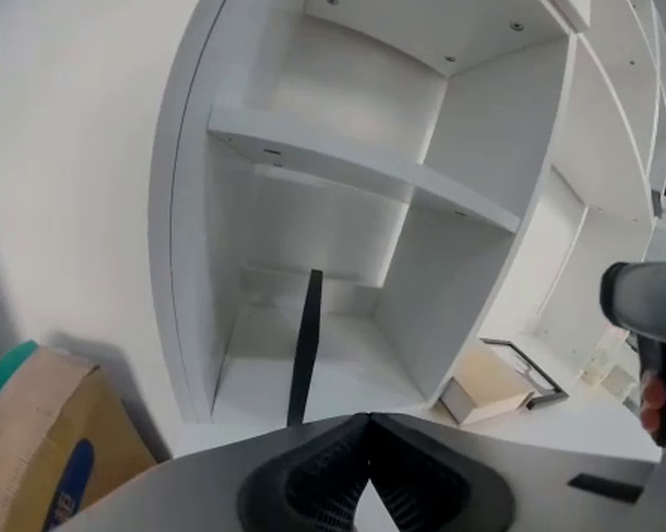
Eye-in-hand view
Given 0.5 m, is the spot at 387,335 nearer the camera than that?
Yes
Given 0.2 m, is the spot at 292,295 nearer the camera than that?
No
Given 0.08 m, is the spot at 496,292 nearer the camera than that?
No
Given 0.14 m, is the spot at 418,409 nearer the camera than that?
No
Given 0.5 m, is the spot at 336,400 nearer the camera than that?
Yes
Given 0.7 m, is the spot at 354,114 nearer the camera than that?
Yes
